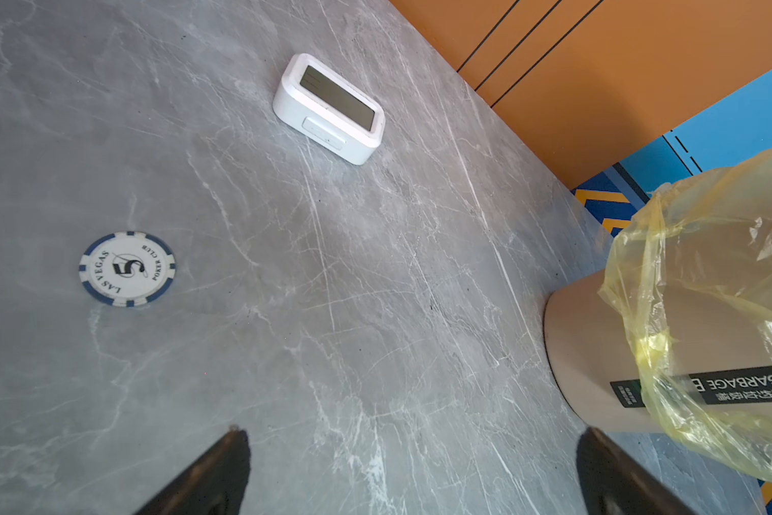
> Test: the white timer located at (x=320, y=104) width greater than 14 centimetres? True or false?
False.
> The white timer located at (x=320, y=104) and the poker chip located at (x=127, y=267): which is further from the camera?
The white timer.
